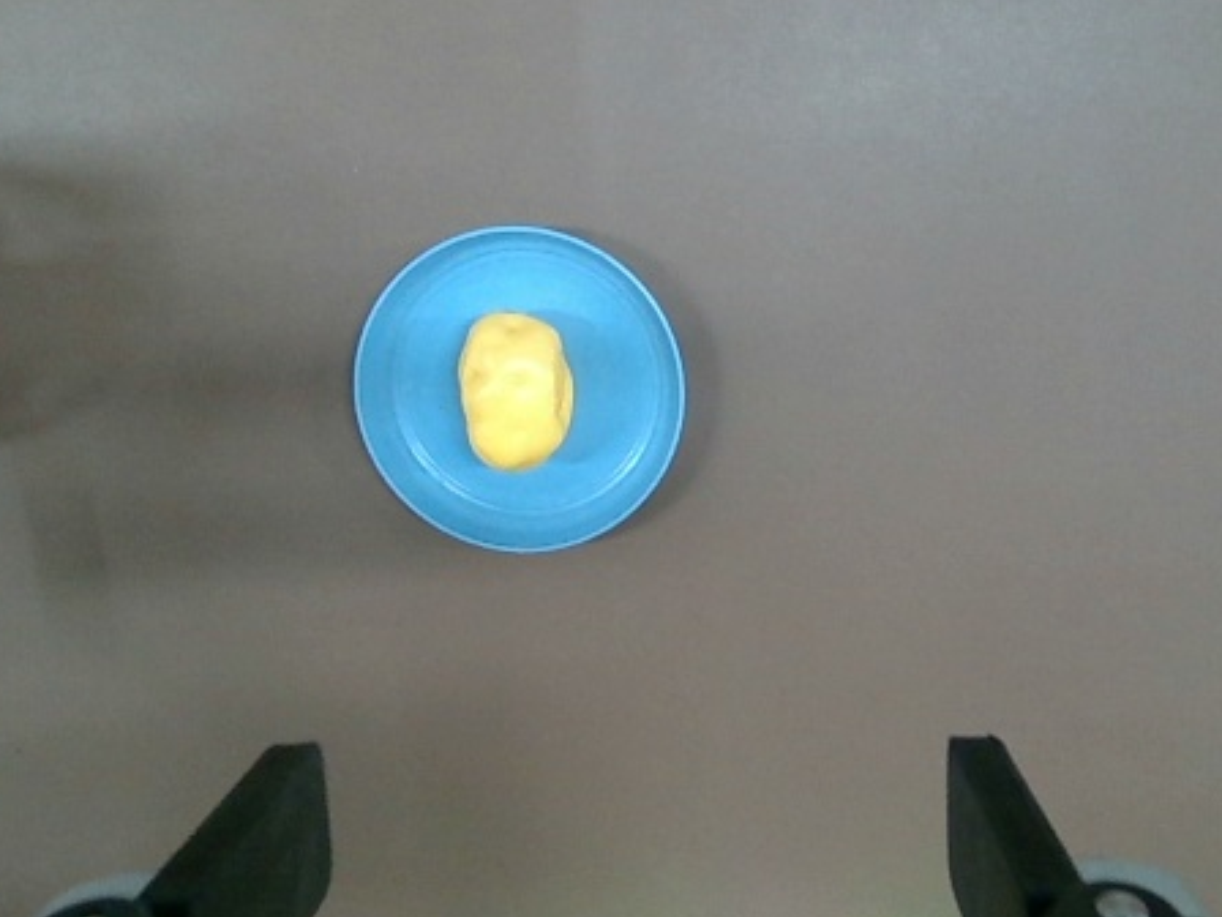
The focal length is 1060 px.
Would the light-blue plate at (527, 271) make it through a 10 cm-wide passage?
no
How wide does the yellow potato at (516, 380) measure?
roughly 6.1 cm
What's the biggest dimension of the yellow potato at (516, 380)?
roughly 8.9 cm
